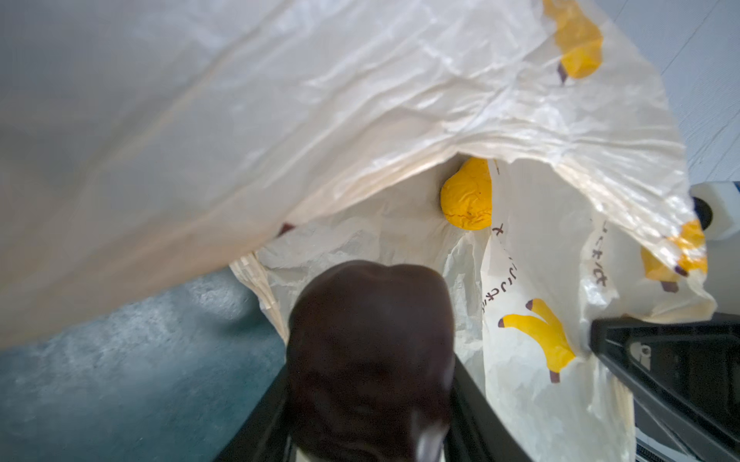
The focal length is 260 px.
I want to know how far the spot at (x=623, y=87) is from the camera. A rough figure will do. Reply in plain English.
Relative to the camera, the spot at (x=623, y=87) sits at a depth of 3 in.
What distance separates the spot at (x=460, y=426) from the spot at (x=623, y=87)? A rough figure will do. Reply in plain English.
The vector from the spot at (x=460, y=426) to the spot at (x=623, y=87) has a length of 4 in.
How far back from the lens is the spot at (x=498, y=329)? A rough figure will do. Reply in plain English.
As far as I can tell, the spot at (x=498, y=329) is 7 in from the camera.
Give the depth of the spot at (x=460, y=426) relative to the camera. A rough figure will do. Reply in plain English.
The z-distance from the camera to the spot at (x=460, y=426) is 3 in.
